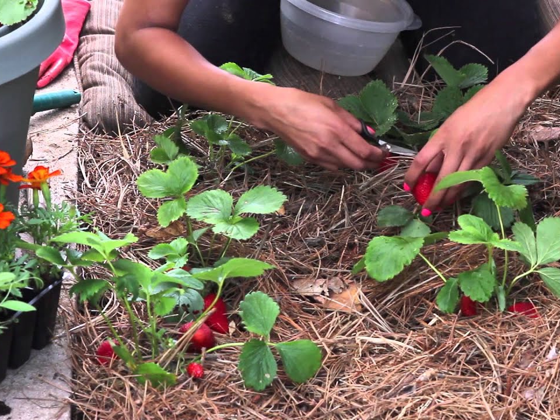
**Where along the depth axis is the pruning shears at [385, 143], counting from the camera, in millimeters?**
Its depth is about 1358 mm.

